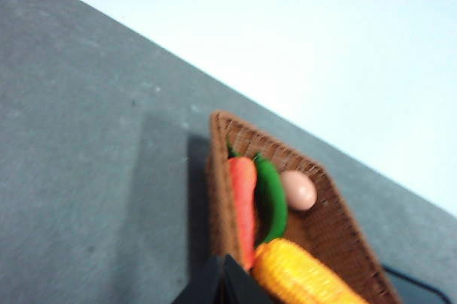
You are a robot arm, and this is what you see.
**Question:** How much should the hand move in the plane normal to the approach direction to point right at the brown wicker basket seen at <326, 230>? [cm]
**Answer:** right 12.7 cm; down 13.2 cm

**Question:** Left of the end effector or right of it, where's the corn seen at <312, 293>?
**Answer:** right

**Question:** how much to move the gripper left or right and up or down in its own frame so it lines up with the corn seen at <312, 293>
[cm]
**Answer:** right 7.3 cm; down 11.2 cm

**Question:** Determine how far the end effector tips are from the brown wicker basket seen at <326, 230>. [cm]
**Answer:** about 32.6 cm

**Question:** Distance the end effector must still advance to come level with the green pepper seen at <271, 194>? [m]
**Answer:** about 0.252 m

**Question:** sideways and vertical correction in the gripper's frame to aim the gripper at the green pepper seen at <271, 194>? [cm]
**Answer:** right 5.4 cm; down 7.8 cm

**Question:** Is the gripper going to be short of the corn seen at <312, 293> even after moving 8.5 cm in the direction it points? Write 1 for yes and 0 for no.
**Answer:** 1

